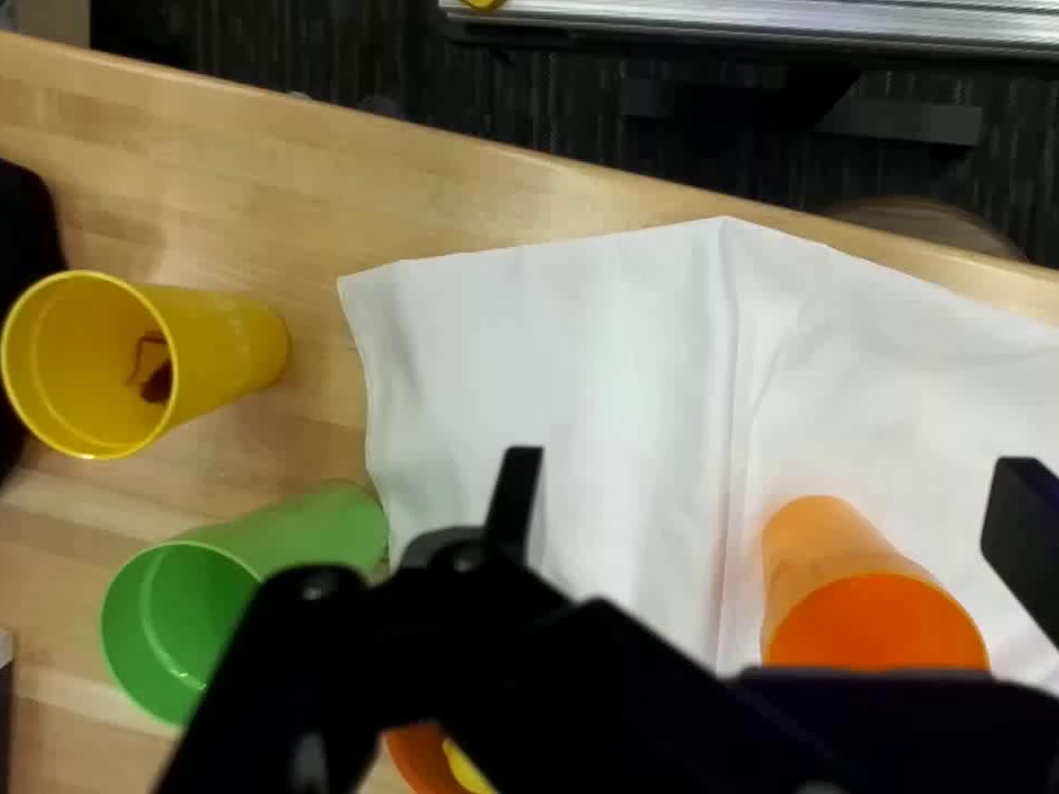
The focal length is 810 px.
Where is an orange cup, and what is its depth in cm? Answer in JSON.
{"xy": [864, 615], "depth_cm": 31.5}
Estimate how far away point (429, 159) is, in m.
0.461
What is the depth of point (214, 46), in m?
1.547
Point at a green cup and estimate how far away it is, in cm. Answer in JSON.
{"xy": [182, 588], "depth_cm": 40.5}
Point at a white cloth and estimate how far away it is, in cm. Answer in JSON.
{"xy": [736, 373], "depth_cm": 45.1}
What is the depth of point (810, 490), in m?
0.461
